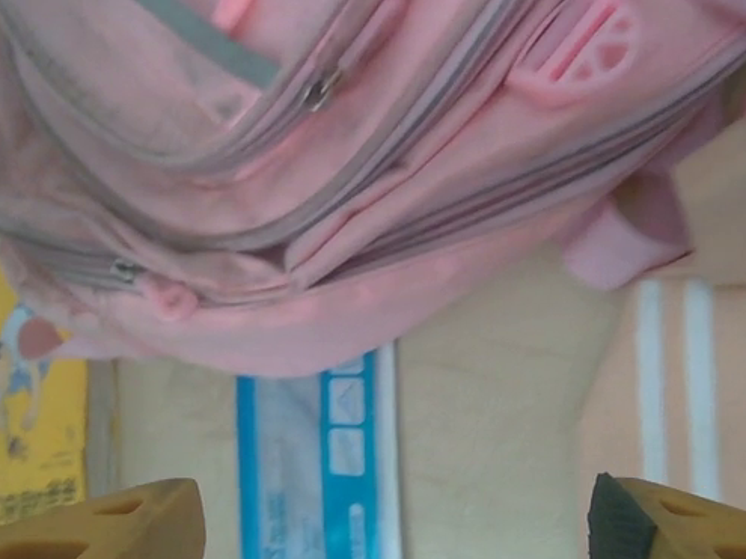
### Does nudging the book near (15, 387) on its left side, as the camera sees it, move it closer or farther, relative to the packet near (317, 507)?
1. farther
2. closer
2

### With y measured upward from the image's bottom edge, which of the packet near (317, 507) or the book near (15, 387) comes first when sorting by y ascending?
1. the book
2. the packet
2

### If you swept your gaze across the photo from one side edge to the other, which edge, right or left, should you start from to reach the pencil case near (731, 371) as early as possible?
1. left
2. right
2

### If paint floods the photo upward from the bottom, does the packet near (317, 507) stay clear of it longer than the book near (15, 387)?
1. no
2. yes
1

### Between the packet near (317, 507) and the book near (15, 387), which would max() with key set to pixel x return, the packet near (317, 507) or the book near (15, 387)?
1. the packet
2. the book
1

